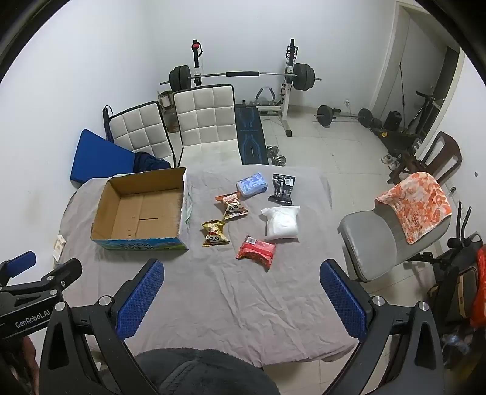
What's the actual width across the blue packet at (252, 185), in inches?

2.5 in

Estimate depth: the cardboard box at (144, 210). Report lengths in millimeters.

619 mm

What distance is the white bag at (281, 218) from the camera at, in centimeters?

55.0 cm

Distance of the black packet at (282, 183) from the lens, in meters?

0.662 m

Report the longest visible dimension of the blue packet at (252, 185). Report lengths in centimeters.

9.7 cm

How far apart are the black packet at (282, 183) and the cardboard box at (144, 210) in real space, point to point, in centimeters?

51.4 cm

